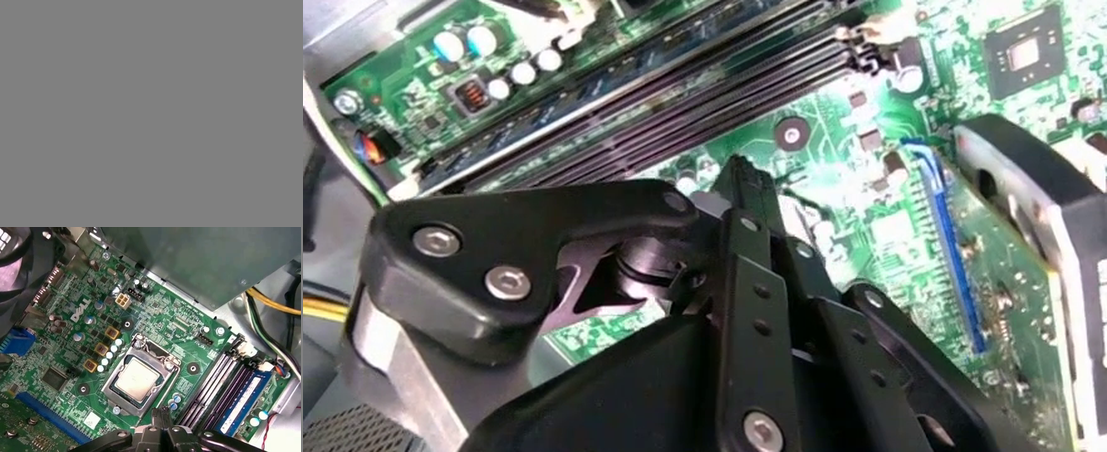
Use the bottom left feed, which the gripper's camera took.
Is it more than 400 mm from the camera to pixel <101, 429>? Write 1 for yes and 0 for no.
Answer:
0
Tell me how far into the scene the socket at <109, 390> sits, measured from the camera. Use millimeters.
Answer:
172 mm
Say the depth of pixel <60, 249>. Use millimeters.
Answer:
127 mm
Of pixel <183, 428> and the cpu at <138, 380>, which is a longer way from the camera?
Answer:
The cpu at <138, 380>
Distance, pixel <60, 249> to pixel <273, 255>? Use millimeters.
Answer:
128 mm
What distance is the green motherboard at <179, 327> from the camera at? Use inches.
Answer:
7.0 in
